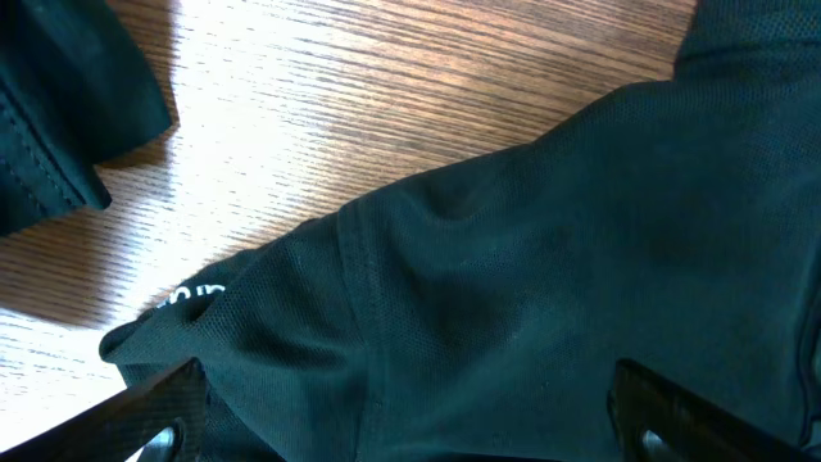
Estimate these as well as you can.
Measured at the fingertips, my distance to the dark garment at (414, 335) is 30 millimetres.
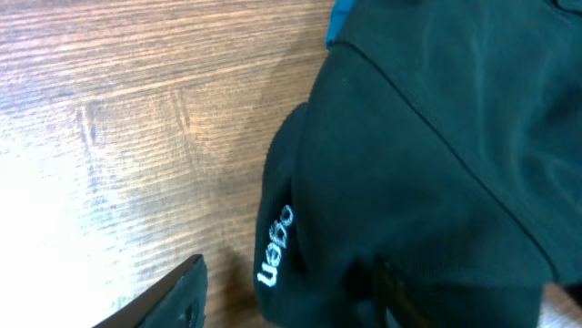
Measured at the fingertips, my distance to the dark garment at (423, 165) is 64 millimetres.
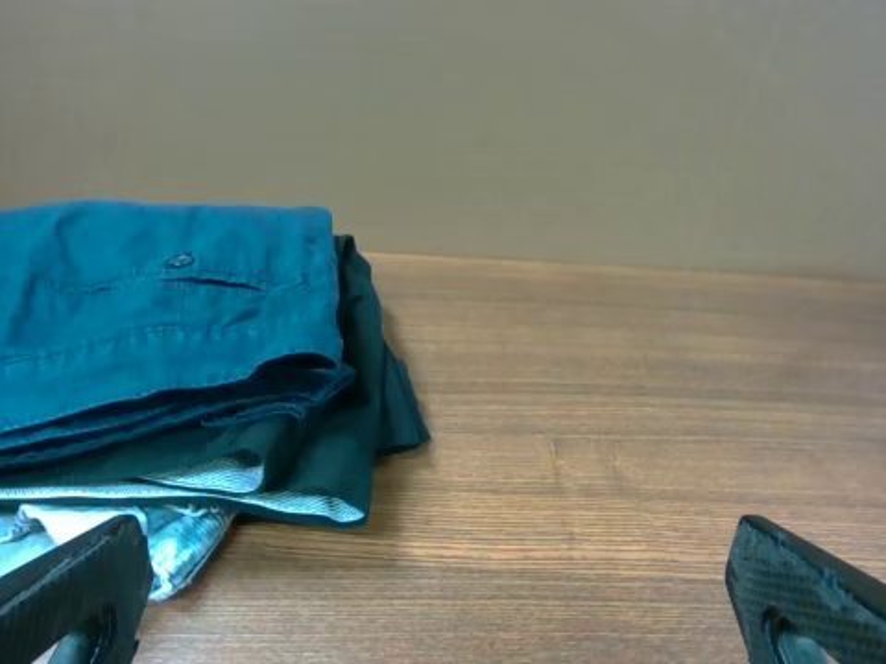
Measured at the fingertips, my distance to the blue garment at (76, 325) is 276 millimetres.
